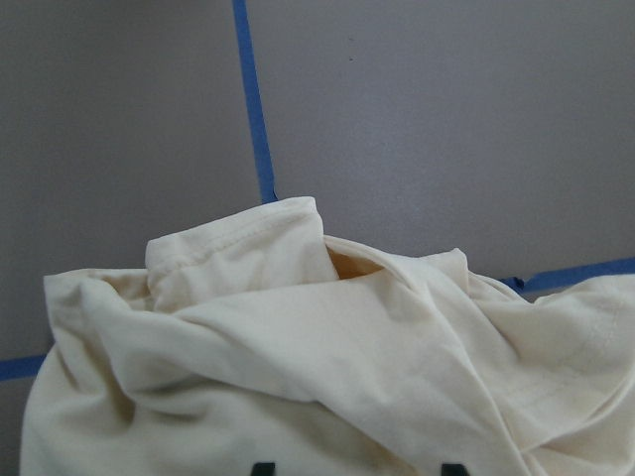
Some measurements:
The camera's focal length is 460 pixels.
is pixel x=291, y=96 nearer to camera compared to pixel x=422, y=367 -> no
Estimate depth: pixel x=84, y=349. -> 8.6 inches from the camera.
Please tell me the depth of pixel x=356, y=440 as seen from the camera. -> About 7.3 inches from the camera.
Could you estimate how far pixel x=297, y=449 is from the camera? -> Roughly 7.2 inches.
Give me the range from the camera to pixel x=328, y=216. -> 10.8 inches or so.
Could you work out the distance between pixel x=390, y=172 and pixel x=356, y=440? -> They're about 6.4 inches apart.
